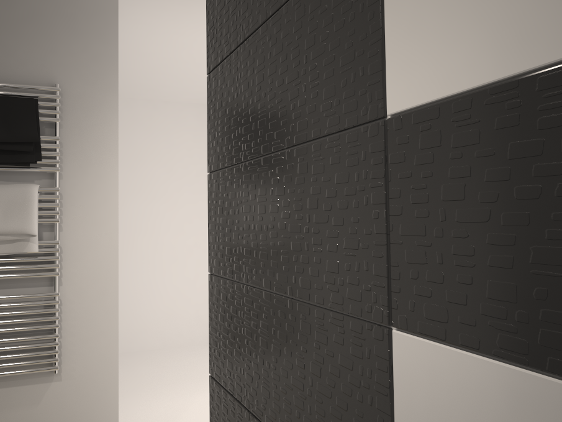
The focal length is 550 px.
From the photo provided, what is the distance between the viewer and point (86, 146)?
100.0 inches

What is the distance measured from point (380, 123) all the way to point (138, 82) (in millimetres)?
4518

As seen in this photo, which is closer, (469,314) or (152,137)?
(469,314)

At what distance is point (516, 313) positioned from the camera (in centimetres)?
53

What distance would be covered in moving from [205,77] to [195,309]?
242cm

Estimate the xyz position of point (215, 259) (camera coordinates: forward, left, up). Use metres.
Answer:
(1.49, 0.18, -0.13)

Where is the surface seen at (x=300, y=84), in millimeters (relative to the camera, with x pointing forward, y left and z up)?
(982, -36, 226)

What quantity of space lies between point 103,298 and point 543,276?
234 centimetres

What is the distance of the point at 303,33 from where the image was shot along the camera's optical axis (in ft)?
3.18

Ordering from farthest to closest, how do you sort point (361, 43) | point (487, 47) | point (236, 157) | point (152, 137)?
point (152, 137), point (236, 157), point (361, 43), point (487, 47)

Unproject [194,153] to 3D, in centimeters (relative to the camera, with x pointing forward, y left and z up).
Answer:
(580, 91, 61)

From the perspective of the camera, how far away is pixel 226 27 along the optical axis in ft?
4.54

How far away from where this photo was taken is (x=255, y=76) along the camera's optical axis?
1.19 metres

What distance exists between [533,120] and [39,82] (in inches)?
94.9

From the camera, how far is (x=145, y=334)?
5569mm

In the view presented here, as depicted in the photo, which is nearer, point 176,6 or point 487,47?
point 487,47

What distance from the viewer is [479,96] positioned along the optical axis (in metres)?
0.58

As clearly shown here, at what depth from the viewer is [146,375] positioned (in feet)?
15.3

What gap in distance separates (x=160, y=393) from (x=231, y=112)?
10.9 feet

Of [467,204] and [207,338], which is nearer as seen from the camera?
[467,204]

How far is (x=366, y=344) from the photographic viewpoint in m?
0.79

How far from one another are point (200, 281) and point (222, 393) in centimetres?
443

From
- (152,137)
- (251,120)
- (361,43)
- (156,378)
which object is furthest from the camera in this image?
(152,137)
